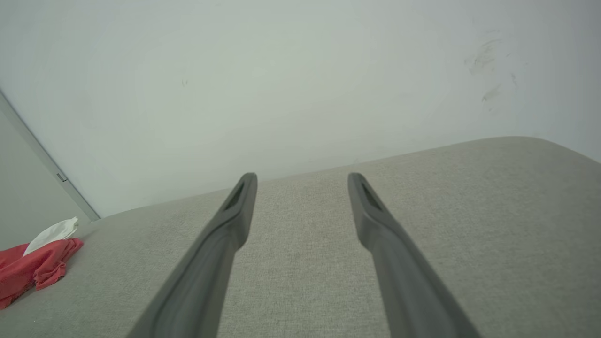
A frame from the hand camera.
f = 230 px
Looking at this photo, would you say pixel 409,46 is nearer to the camera than pixel 375,218? (yes/no) No.
What distance separates pixel 114,244 from the camera in m? 0.443 m.
Tell me the distance between the camera and pixel 176,104. (in m) 0.664 m.
Depth-wise, pixel 415,57 or pixel 90,207: which comes first? Pixel 415,57.
how far apart pixel 375,218 and pixel 176,104
(in m) 0.728 m.
distance from camera to pixel 524,105 in m? 0.545 m.
